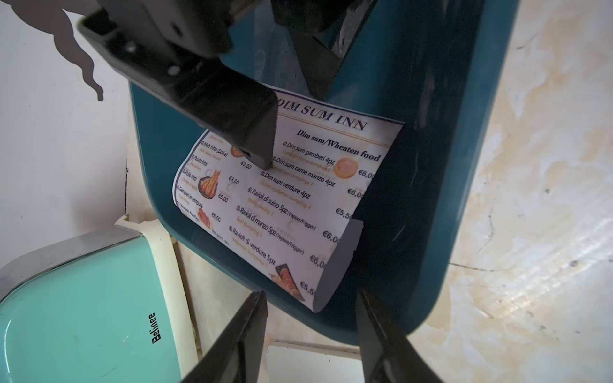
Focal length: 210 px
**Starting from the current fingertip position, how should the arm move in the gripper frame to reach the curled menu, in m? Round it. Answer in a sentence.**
Seen from the gripper's frame, the fingertips reach the curled menu by moving 0.02 m to the left, 0.02 m up and 0.04 m forward.

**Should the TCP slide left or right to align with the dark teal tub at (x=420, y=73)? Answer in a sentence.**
In this image, the dark teal tub sits on the gripper's right.

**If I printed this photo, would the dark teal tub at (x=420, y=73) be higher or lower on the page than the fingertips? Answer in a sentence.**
In the photo, the dark teal tub at (x=420, y=73) appears higher than the fingertips.

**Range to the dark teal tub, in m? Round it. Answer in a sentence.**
Seen from the camera, the dark teal tub lies at a depth of 0.12 m.

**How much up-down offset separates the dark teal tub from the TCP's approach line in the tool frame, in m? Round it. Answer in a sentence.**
From the hand camera's perspective, the dark teal tub is offset from the gripper centerline by 0.09 m up.

